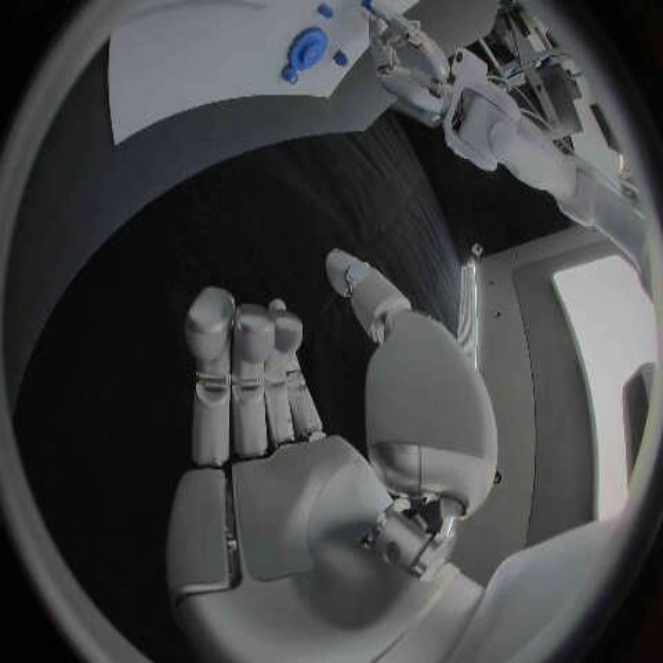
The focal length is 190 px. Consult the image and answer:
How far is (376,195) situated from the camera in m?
1.10

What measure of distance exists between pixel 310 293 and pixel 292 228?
21.7 cm

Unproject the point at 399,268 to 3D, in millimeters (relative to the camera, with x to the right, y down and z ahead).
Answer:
(500, -337, 1182)

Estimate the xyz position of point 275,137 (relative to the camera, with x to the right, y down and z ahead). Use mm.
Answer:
(-110, -337, 315)

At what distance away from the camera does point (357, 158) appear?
1019 millimetres

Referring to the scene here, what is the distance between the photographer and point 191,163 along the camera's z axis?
0.20 m

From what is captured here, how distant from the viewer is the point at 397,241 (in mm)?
1208

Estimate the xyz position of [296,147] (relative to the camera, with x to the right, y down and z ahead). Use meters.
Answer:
(-0.141, -0.696, 0.714)

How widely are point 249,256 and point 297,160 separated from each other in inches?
18.68

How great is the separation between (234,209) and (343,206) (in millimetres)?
558

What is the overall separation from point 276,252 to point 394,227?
966 millimetres

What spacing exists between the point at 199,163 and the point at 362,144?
4.366ft

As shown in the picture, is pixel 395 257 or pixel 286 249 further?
pixel 395 257

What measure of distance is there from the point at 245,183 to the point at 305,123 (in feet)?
1.07

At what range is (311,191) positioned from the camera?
75.1 cm

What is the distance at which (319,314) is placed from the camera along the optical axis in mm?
709

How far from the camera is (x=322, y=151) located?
822mm

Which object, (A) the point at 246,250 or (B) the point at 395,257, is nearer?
(A) the point at 246,250

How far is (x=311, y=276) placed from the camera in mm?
706

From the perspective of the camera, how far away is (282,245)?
637 millimetres
